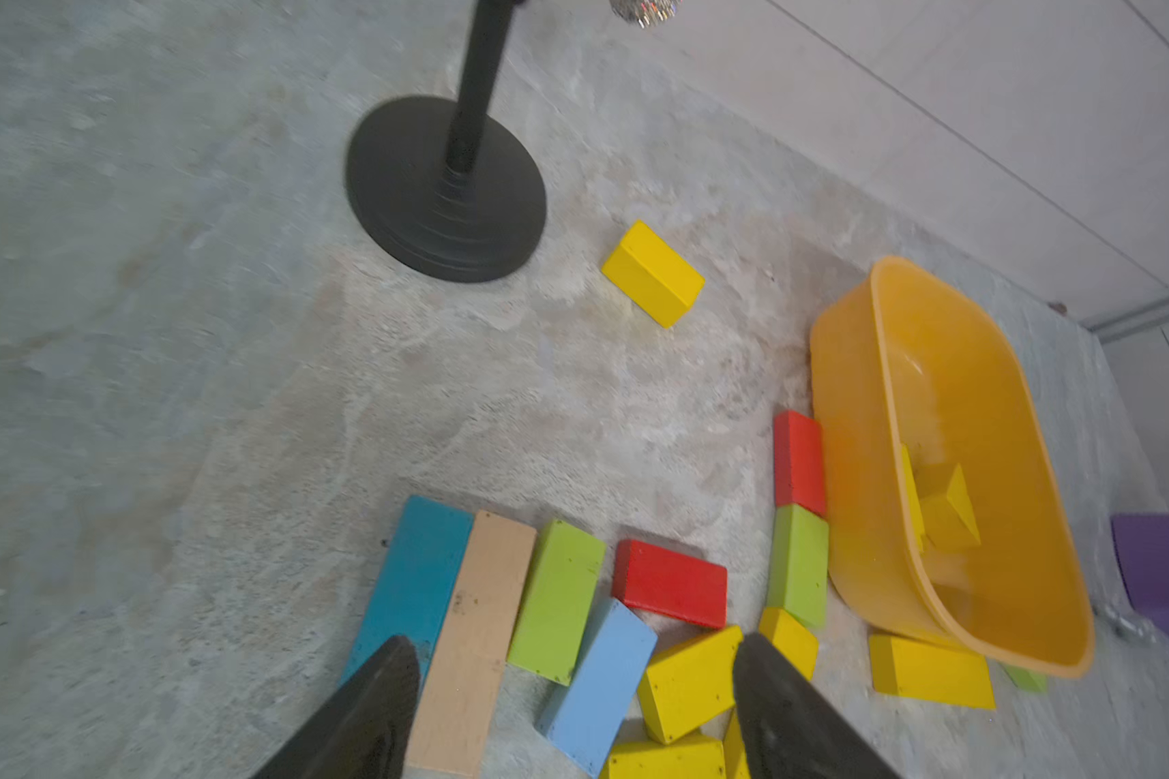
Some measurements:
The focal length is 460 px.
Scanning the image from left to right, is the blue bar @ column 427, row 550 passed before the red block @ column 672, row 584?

yes

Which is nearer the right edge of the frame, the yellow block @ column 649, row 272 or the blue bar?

the yellow block

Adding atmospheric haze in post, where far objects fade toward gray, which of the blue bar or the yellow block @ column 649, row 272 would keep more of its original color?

the blue bar

